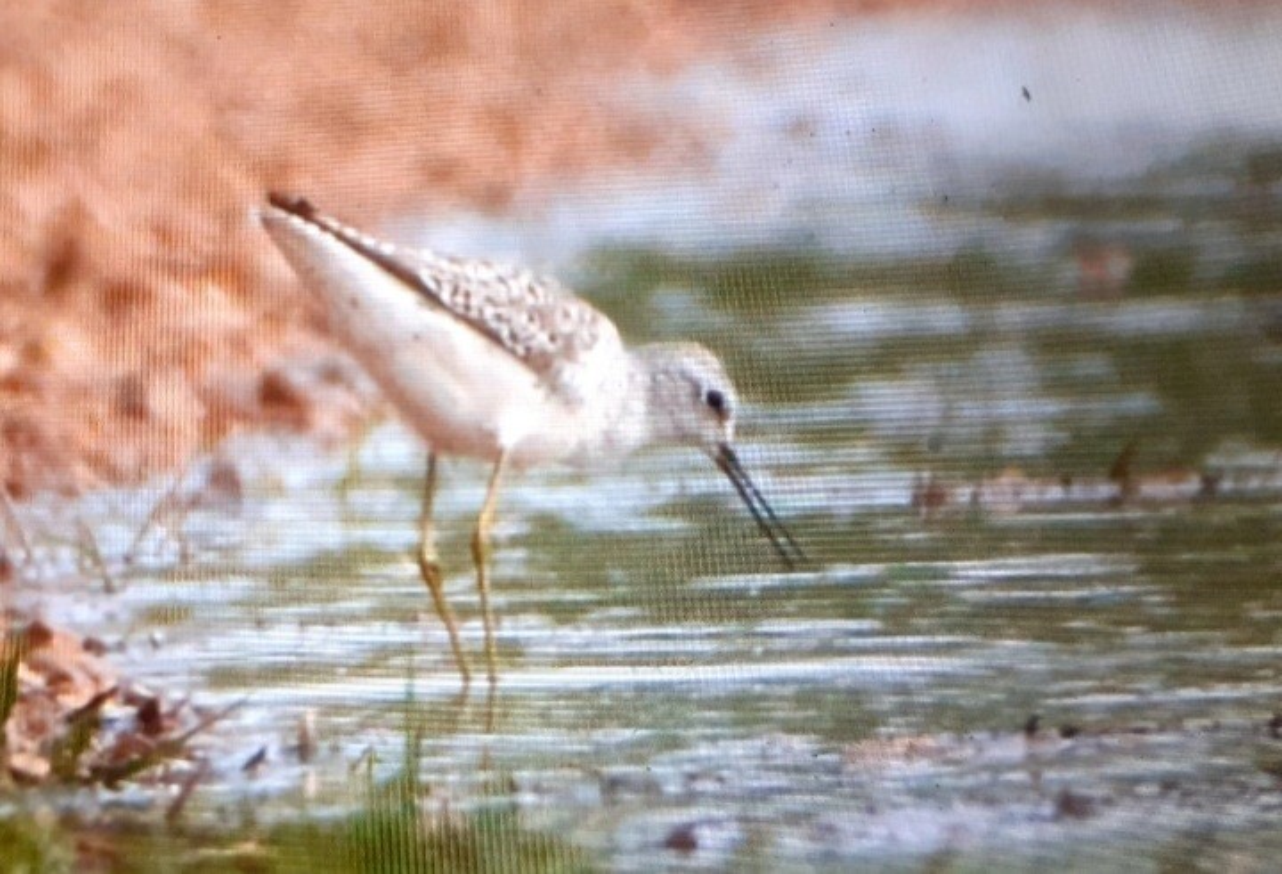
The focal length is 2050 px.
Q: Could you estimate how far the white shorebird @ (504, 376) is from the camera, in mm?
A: 613 mm
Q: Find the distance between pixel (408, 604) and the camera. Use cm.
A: 60.8 cm
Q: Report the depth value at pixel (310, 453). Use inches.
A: 24.5 in
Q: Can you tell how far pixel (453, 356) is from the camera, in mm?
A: 611 mm
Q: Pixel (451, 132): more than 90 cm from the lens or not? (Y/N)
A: N
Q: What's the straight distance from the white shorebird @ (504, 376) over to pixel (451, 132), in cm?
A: 8.5 cm
